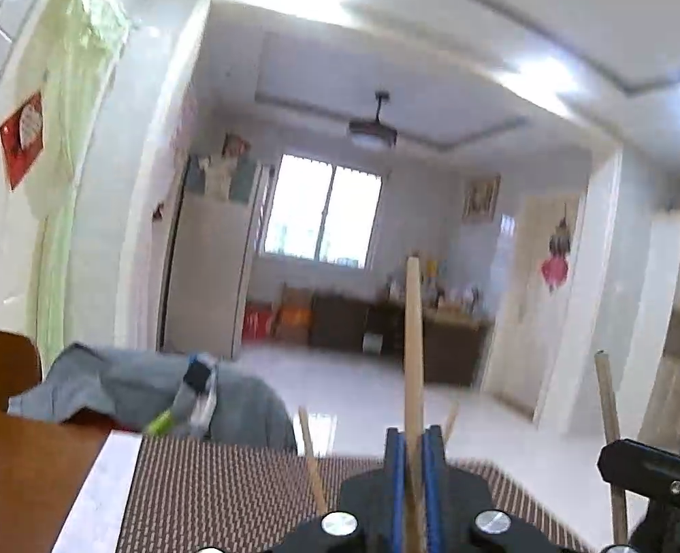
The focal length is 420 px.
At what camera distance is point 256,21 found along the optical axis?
1.863 m

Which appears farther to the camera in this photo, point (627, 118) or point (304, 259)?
point (304, 259)

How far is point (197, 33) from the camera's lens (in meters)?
1.675

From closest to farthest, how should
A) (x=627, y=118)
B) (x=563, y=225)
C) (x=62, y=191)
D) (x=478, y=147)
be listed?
1. (x=62, y=191)
2. (x=627, y=118)
3. (x=563, y=225)
4. (x=478, y=147)

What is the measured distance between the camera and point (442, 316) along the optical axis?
313.6 cm

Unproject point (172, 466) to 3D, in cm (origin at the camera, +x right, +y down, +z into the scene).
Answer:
(-21.0, 21.6, 43.9)

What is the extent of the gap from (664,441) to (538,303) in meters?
1.481

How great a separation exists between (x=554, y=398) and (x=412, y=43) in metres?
2.301

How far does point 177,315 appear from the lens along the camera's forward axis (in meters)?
2.883

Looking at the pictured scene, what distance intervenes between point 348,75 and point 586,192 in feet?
5.782

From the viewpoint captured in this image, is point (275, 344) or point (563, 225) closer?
point (563, 225)

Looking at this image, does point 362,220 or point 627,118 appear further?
point 362,220

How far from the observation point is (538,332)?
9.028 ft

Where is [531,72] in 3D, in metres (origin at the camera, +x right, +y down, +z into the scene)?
(1.005, -1.189, 1.982)

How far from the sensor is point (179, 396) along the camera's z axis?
60.4 centimetres

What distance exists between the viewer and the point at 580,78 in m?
1.866

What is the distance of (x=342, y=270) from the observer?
12.139ft

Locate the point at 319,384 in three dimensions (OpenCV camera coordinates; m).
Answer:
(-0.145, 0.714, 2.740)

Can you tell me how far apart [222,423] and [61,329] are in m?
1.500

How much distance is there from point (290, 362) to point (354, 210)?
1.446 metres

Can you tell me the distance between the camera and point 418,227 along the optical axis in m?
3.801

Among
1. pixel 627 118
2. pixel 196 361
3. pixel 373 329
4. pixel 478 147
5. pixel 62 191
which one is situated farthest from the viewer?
pixel 373 329

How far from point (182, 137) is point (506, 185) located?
8.306 ft
